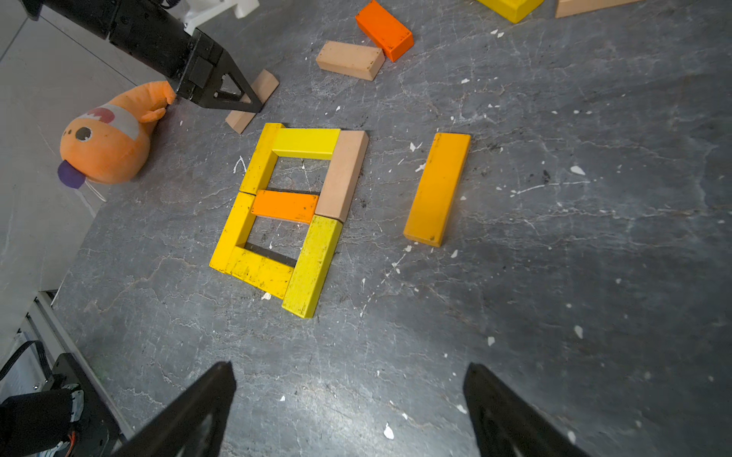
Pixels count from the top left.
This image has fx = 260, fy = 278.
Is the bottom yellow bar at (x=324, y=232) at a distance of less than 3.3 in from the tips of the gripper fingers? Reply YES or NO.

NO

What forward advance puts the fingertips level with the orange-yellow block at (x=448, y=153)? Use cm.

15.9 cm

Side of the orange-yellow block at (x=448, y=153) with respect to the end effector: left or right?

Right

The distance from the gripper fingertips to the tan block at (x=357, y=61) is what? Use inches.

12.1 in

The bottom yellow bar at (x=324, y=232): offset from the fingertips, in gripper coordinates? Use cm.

3.0 cm to the left, 2.6 cm down, 15.7 cm forward

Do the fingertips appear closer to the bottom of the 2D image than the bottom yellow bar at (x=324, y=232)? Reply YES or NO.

YES

